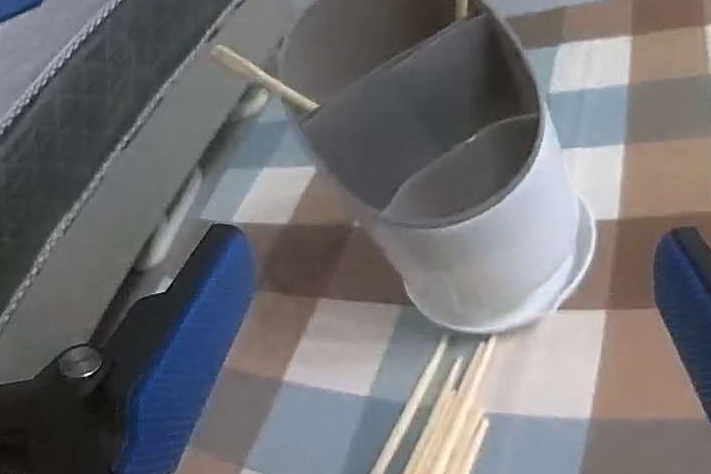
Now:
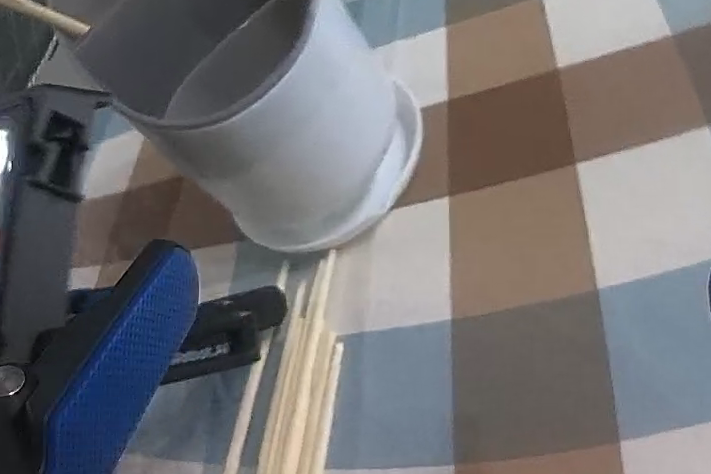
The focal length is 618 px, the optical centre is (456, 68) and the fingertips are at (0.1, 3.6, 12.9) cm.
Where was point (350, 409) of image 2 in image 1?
out of view
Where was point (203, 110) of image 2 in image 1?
[426, 213]
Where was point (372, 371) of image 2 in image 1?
[511, 448]
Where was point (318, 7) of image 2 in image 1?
[543, 139]
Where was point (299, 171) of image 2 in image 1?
[488, 273]
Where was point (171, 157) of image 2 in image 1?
[358, 217]
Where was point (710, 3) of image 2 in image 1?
out of view
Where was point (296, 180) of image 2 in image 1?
[483, 279]
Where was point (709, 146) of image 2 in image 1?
out of view
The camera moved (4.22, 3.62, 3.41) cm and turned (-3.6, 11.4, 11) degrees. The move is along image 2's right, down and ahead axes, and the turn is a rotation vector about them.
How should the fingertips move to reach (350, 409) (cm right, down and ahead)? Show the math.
Same point in image 1: out of view, so can't triangulate
Estimated depth ≈ 22.4 cm
Right of the camera ≈ -4.4 cm
Down from the camera ≈ 14.1 cm
Offset = (right, down, depth) - fingertips = (-4.4, 14.1, 22.4) - (0.1, 3.6, 12.9) = (-4.5, 10.5, 9.5) cm
Between the fingers? no
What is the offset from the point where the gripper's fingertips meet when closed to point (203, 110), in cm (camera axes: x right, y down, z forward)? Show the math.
Same point in image 1: (426, 213)
Lens distortion: too large to triangulate
Estimated depth ≈ 22.8 cm
Right of the camera ≈ -10.0 cm
Down from the camera ≈ 1.7 cm
Offset = (right, down, depth) - fingertips = (-10.0, 1.7, 22.8) - (0.1, 3.6, 12.9) = (-10.1, -1.9, 9.9) cm
Between the fingers? no
